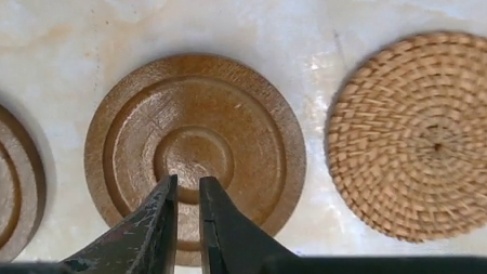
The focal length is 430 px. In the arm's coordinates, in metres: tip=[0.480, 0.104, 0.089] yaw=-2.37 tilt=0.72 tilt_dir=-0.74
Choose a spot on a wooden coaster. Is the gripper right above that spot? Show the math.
Wooden coaster: pixel (193, 117)
Spot straight below the gripper: (196, 145)
Gap right in the image ≈ -0.002 m
Gap up in the image ≈ 0.014 m
Image right, in the arm's axes = (cos(yaw), sin(yaw)) = (cos(-2.37), sin(-2.37)) = (-0.717, -0.697)
Image up, in the arm's axes = (-sin(yaw), cos(yaw)) = (0.697, -0.717)
Move = gap right × image right + gap up × image up = -0.002 × (-0.717, -0.697) + 0.014 × (0.697, -0.717) = (0.011, -0.009) m
New position = tip + move = (0.480, 0.104) + (0.011, -0.009) = (0.491, 0.095) m
Distance to move = √(0.011² + (-0.009)²) = 0.014 m
Lined up (within 0.02 m)? 0.014 < 0.02, so yes
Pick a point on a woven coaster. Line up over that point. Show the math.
Woven coaster: pixel (435, 133)
Spot straight below the gripper: (196, 145)
Gap right in the image ≈ 0.118 m
Gap up in the image ≈ 0.007 m
Image right, in the arm's axes = (cos(yaw), sin(yaw)) = (cos(-2.37), sin(-2.37)) = (-0.717, -0.697)
Image up, in the arm's axes = (-sin(yaw), cos(yaw)) = (0.697, -0.717)
Move = gap right × image right + gap up × image up = 0.118 × (-0.717, -0.697) + 0.007 × (0.697, -0.717) = (-0.080, -0.087) m
New position = tip + move = (0.480, 0.104) + (-0.080, -0.087) = (0.400, 0.017) m
Distance to move = √((-0.080)² + (-0.087)²) = 0.118 m
Lined up already (within 0.02 m)? 0.118 ≥ 0.02, so no
